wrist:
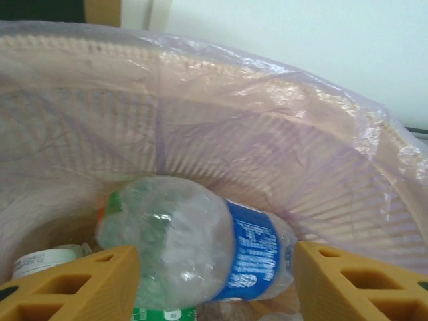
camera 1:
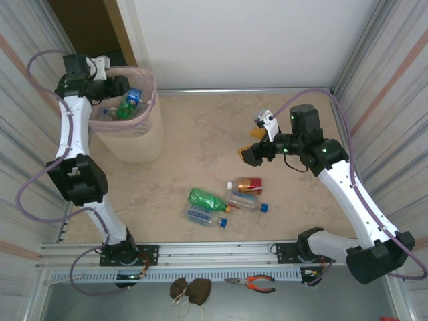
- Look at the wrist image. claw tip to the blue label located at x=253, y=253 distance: 2.0 inches.
